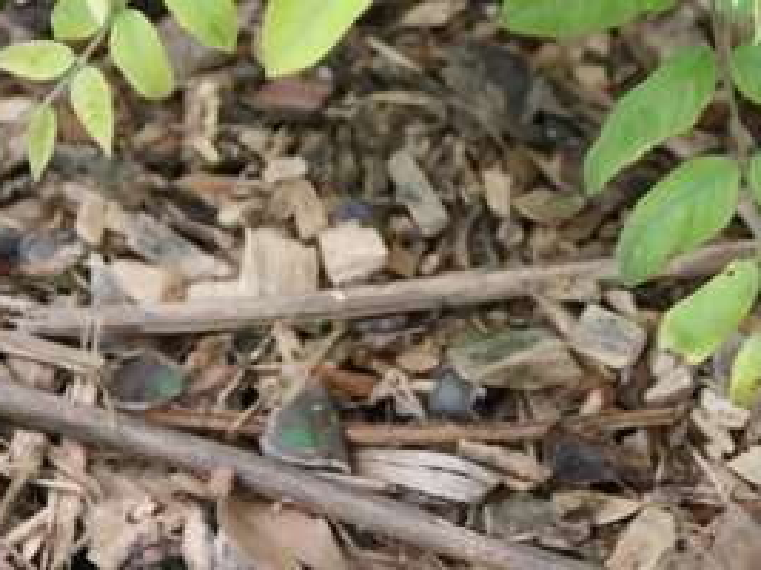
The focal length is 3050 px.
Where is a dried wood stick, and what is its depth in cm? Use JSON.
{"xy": [354, 300], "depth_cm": 69.1}
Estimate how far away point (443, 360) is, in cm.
68.8
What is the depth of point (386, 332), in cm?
69.3
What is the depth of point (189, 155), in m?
0.73
